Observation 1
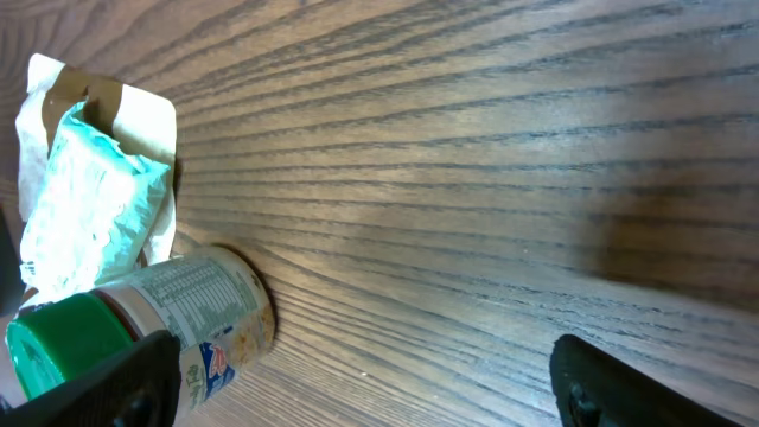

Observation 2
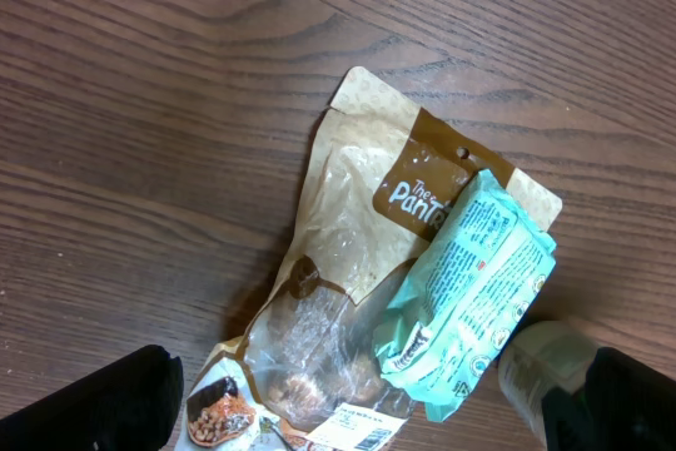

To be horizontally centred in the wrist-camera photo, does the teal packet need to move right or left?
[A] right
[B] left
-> B
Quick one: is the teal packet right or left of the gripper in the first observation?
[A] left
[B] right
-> A
